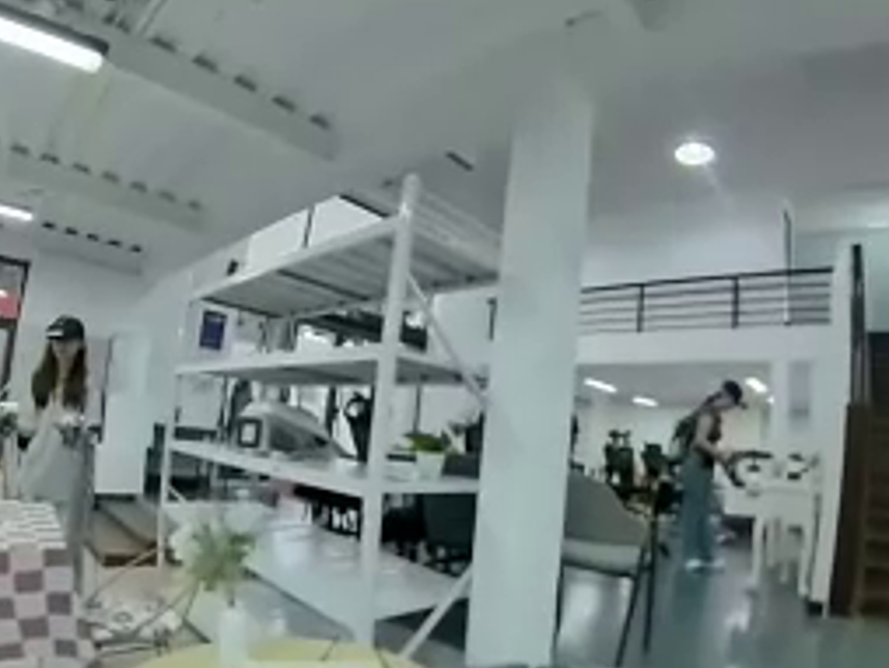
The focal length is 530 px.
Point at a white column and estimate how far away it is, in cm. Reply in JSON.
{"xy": [551, 169], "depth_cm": 190.7}
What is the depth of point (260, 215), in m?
3.469
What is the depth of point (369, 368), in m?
2.005
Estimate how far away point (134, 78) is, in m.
1.906
